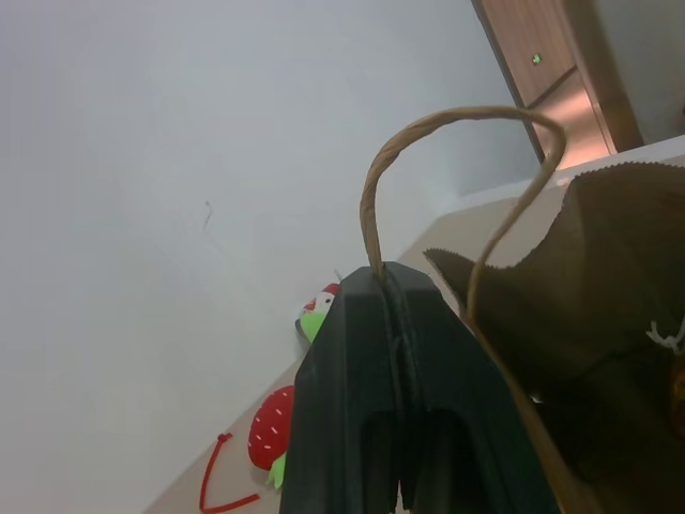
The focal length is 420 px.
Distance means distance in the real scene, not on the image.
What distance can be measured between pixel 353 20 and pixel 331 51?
10.7 centimetres

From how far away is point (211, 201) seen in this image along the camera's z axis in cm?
64.5

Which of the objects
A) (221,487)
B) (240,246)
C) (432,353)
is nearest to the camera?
(432,353)

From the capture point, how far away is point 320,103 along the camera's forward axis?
2.655 ft

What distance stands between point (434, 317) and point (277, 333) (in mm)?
607

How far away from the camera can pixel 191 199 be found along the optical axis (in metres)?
0.63

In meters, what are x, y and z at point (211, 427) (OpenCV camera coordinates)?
(-0.180, 0.234, 0.576)

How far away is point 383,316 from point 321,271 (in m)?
0.66

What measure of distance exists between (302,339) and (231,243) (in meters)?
0.19

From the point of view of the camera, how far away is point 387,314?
0.07m

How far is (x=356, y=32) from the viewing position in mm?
884

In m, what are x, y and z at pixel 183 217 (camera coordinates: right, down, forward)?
(-0.231, -0.055, 0.615)

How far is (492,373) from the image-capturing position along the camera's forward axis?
0.06m

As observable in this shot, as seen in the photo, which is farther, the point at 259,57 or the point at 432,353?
the point at 259,57

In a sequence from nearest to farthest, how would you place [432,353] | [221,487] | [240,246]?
[432,353] → [221,487] → [240,246]

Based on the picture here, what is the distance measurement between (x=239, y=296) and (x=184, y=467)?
0.24 meters

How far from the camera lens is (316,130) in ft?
2.61

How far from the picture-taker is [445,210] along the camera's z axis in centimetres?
94.8

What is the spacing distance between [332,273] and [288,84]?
0.36 metres

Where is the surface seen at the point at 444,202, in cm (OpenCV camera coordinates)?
(22.5, -11.9, 94.9)

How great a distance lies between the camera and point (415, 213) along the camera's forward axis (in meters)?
0.89

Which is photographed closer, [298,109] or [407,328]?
[407,328]

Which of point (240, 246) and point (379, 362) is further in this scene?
point (240, 246)
